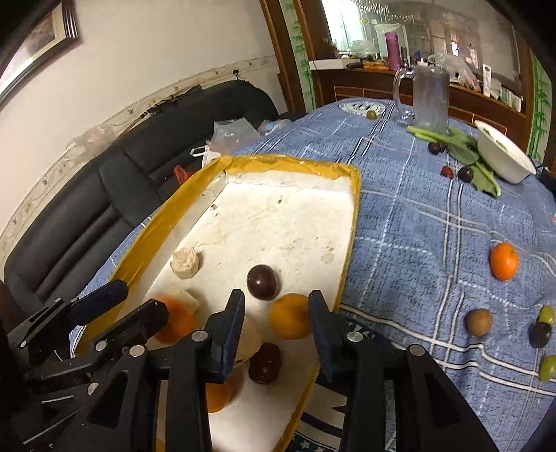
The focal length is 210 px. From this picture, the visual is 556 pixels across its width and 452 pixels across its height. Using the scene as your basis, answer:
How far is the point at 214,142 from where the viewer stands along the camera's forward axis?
656mm

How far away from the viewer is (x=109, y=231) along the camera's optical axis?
69.8 centimetres

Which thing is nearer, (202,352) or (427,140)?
(202,352)

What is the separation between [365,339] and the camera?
7.3cm

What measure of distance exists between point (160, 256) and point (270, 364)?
164mm

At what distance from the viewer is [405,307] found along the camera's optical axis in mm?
133

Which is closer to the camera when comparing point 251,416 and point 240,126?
point 251,416

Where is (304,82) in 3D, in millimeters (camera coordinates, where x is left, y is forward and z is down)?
(-209, 1174, -1091)

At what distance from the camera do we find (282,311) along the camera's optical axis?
0.131m

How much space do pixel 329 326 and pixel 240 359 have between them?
0.064 metres

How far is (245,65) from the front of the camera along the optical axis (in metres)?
1.102

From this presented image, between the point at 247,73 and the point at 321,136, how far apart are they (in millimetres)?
1279

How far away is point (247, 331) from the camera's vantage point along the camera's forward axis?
5.08 inches

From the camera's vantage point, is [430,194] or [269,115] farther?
[269,115]

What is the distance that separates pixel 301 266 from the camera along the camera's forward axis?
183 millimetres

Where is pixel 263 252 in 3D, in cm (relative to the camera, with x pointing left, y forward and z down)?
(1.0, 20.2, 1.2)

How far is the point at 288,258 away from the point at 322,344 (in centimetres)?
11.7

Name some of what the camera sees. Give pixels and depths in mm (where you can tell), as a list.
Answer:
- dark date (265, 363): 119 mm
- glass pitcher (429, 99)
- orange (290, 316): 128 mm
- dark round fruit (262, 282): 158 mm
- kiwi (479, 322)
